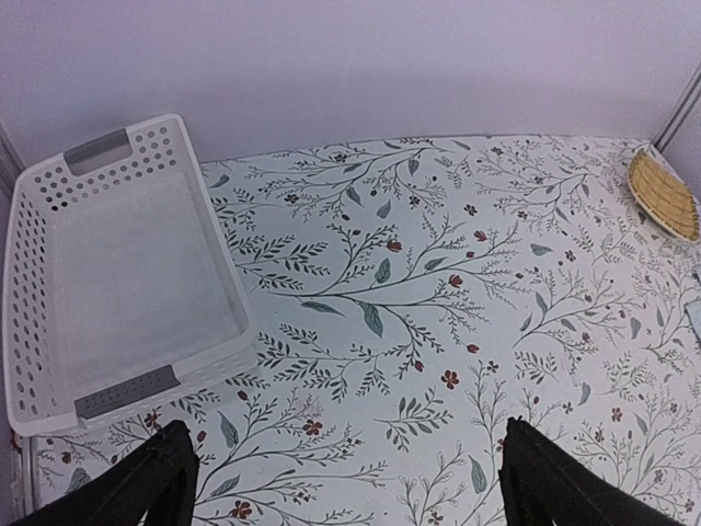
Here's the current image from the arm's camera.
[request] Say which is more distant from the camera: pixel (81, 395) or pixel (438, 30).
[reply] pixel (438, 30)
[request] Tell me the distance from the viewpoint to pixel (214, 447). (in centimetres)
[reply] around 26.2 cm
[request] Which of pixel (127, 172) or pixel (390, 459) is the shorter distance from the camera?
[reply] pixel (390, 459)
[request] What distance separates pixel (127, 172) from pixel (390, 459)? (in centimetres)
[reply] around 40.8 cm
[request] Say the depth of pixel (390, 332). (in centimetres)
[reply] around 33.6 cm
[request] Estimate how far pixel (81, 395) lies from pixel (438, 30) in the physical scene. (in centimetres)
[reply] around 53.3 cm
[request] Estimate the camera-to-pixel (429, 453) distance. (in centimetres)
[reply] around 27.5 cm
